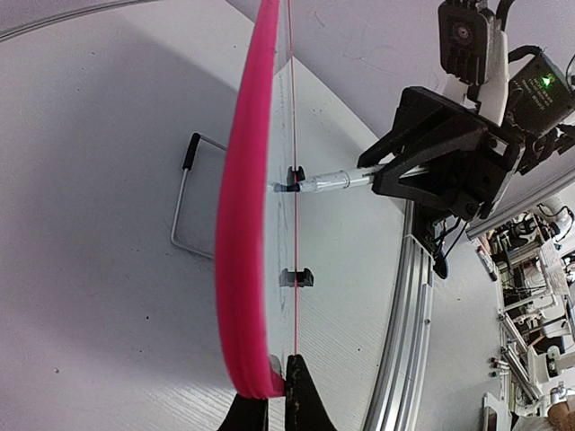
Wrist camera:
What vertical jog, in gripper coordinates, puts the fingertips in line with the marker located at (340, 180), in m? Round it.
0.04 meters up

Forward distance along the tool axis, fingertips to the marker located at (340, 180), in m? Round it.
Roughly 0.08 meters

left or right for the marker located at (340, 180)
Right

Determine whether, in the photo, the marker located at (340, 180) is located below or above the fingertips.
Above

